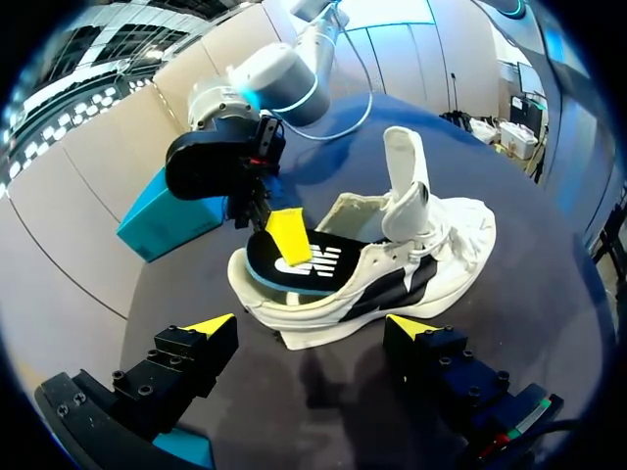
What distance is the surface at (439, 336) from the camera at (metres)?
0.066 metres

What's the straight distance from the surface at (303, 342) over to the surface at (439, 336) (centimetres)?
16.0 centimetres

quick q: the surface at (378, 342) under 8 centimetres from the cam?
no

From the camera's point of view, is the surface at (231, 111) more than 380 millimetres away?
no

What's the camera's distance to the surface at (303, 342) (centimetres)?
19.7 centimetres

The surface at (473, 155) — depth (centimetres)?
30.7 centimetres

